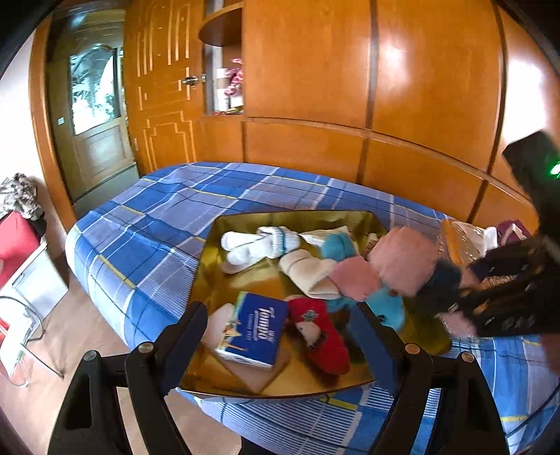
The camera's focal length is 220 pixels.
I'd like to know the distance between the spot at (406, 132) and the spot at (207, 88). Use centimetres. 112.6 cm
Of the spot at (185, 207) and the spot at (207, 88), which one is farther from the camera? the spot at (207, 88)
What's the z-distance of the spot at (403, 145) from the camera, in centimetres? 45.6 cm
Estimate the true distance between the spot at (424, 170) and the spot at (185, 207). Use centimetres. 62.9 cm
Distance of the spot at (243, 93) from the lens, in centimetres? 56.1 cm
If you measured from the camera, would the spot at (424, 170) or the spot at (343, 309) be closer? the spot at (343, 309)
